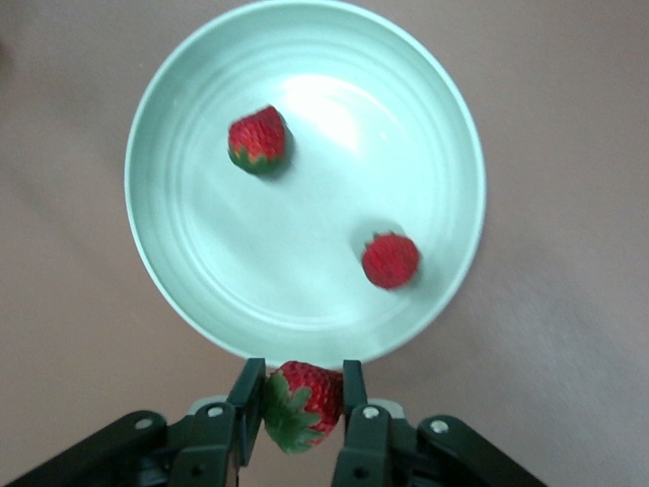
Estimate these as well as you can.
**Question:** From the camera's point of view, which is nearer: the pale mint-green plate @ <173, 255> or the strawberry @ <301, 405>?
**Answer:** strawberry

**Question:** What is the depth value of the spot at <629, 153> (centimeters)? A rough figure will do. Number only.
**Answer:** 21

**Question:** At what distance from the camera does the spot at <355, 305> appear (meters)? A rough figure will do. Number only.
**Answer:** 0.24

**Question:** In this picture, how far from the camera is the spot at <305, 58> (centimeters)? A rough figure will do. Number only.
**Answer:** 22

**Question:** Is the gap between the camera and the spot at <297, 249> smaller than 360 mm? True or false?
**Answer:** True.

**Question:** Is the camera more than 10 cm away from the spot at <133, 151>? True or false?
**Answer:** True.

